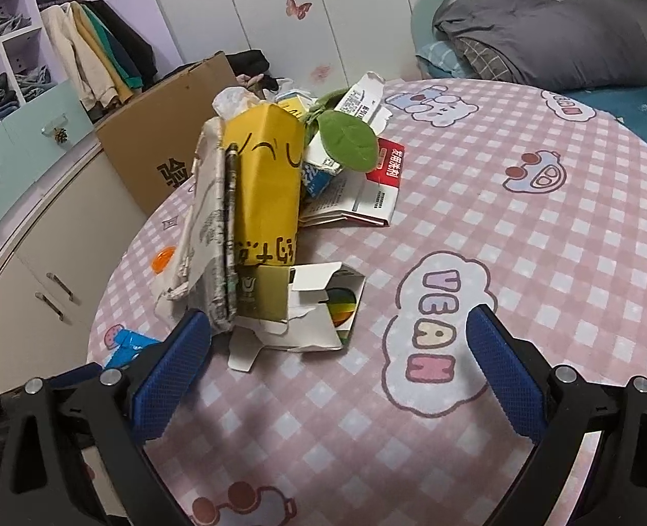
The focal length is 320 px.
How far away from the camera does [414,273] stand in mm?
178

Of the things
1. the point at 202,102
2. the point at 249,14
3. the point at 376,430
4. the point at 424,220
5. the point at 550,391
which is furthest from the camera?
the point at 249,14

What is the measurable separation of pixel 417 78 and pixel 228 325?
1.602m

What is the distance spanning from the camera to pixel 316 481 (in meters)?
0.117

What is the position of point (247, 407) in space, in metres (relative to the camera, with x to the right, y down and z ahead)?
(-0.041, 0.078, 0.154)

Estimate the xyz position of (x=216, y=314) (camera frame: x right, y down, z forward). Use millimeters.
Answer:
(-42, 21, 121)

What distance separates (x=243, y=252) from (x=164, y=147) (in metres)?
0.886

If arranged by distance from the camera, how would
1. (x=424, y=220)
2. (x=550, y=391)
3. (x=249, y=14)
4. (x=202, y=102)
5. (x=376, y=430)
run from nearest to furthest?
(x=550, y=391)
(x=376, y=430)
(x=424, y=220)
(x=202, y=102)
(x=249, y=14)

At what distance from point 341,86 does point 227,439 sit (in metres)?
1.547

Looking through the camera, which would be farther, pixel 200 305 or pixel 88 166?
pixel 88 166

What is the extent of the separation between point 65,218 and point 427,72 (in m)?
1.561

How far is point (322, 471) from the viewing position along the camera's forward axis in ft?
0.394

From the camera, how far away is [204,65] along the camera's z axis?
2.452 feet

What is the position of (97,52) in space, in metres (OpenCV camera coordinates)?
(-0.860, -0.727, 0.752)

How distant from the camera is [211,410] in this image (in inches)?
6.21

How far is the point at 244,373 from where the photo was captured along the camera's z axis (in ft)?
0.556

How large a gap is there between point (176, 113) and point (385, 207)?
81.3 cm

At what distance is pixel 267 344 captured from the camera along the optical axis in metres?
0.170

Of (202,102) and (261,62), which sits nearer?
(202,102)

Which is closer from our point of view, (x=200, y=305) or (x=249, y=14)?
(x=200, y=305)

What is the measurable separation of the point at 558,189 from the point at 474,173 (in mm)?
68

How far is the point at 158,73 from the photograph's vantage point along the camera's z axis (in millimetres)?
1162

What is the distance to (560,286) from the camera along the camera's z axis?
0.133 meters
